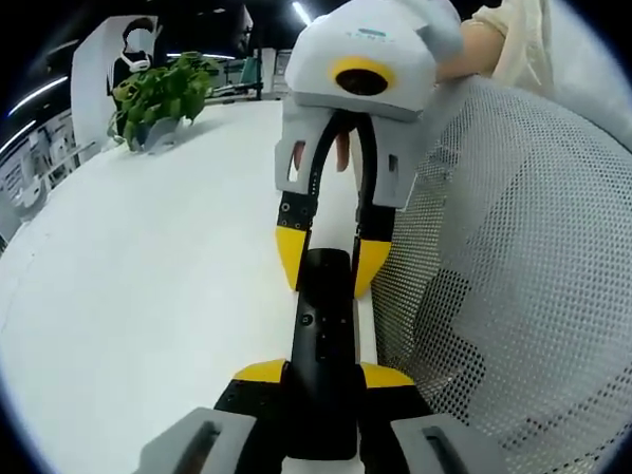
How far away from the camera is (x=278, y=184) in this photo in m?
0.14

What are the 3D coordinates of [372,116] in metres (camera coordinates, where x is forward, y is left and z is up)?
(0.120, -0.034, 0.075)

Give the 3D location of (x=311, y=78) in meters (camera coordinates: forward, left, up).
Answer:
(0.089, 0.003, 0.078)

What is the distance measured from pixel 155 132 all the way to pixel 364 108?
55.0 cm

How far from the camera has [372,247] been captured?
14.7 cm

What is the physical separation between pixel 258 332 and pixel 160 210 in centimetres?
22.2

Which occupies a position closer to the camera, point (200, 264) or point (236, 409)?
point (236, 409)

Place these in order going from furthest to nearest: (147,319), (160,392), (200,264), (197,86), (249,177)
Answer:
(197,86) > (249,177) > (200,264) > (147,319) > (160,392)

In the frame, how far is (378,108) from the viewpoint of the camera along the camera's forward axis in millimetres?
107

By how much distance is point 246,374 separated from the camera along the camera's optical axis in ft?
0.27

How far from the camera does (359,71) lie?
2.97 inches

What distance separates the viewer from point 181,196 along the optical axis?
0.883 ft

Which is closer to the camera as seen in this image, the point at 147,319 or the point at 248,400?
the point at 248,400

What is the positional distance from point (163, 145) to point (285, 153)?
1.737 ft

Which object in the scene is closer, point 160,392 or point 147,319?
point 160,392

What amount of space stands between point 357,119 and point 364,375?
0.15 m

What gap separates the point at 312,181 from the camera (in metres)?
0.14

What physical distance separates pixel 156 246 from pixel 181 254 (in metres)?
0.04

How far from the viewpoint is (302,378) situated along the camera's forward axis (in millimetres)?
98

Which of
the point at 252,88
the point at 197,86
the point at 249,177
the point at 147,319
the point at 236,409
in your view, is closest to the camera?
the point at 236,409

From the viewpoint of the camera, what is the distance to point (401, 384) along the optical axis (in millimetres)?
71

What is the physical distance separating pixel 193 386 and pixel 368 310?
134 mm

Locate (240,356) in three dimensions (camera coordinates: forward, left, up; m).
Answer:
(0.122, 0.049, -0.075)
